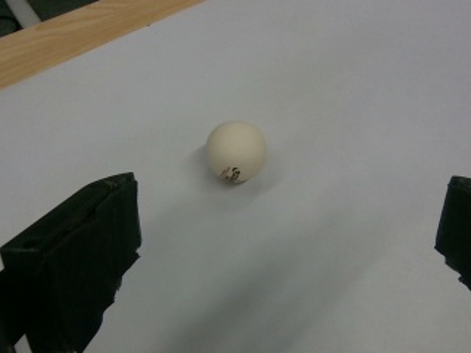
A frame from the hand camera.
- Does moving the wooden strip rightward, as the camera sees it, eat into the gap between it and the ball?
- Yes.
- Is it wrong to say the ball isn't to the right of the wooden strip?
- Yes.
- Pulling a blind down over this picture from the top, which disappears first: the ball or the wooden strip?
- The wooden strip.
